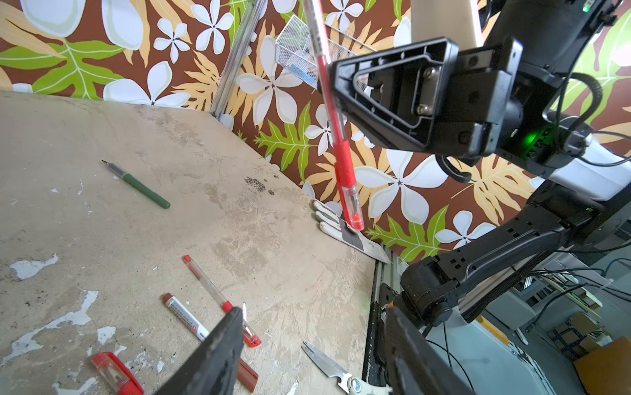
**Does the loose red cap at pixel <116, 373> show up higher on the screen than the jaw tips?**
no

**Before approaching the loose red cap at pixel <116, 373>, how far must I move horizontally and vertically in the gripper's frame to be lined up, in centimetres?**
17.2 to the left, then 12.7 down

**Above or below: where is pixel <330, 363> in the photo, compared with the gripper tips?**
below

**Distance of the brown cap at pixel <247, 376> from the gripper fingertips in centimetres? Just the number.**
20.9

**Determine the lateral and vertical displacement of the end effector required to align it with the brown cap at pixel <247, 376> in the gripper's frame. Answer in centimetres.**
7.2 to the left, then 18.4 down

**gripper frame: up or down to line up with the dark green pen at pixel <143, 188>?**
down

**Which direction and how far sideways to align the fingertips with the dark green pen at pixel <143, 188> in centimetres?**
27.2 to the left

